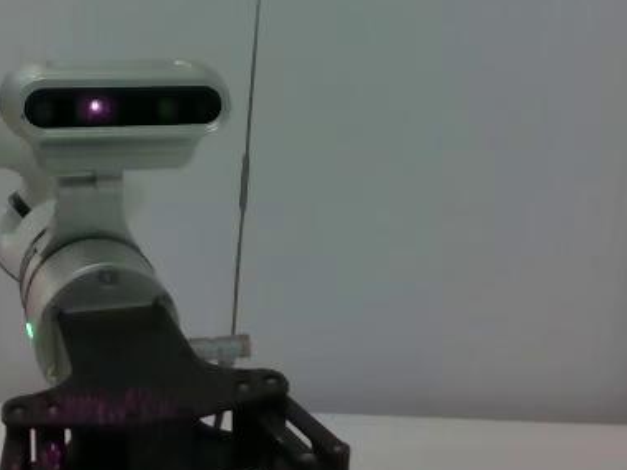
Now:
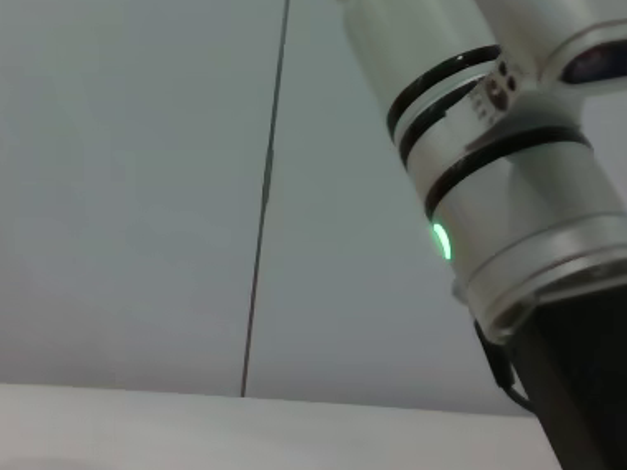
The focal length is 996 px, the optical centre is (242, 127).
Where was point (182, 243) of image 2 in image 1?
[160, 253]
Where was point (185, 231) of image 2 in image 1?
[163, 241]
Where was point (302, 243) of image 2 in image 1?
[282, 250]
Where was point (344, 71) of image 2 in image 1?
[319, 75]
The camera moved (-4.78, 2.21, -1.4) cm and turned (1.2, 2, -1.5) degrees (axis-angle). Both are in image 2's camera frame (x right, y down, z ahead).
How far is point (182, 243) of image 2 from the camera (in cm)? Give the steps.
In image 1: (160, 253)
Lens distortion: small
With the camera's turn undone = (160, 253) rotated by (-1.2, -2, 1.5) degrees = (121, 272)
Disparity in x = 121 - 182 = -61 px
Pixels from centre = 121 - 242 = -121 px
Depth = (focal length × move right - pixels from centre × move ahead) / disparity = (996 × (-4.78) - (-121) × (-1.4)) / (-61) = (-4760.88 - 169.4) / (-61) = -4930.28 / (-61) = 80.8 cm
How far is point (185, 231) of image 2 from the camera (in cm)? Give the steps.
In image 1: (163, 241)
Lens distortion: small
With the camera's turn undone = (163, 241) rotated by (-1.2, -2, 1.5) degrees = (124, 260)
Disparity in x = 124 - 185 = -61 px
Pixels from centre = 124 - 242 = -118 px
Depth = (focal length × move right - pixels from centre × move ahead) / disparity = (996 × (-4.78) - (-118) × (-1.4)) / (-61) = (-4760.88 - 165.2) / (-61) = -4926.08 / (-61) = 80.8 cm
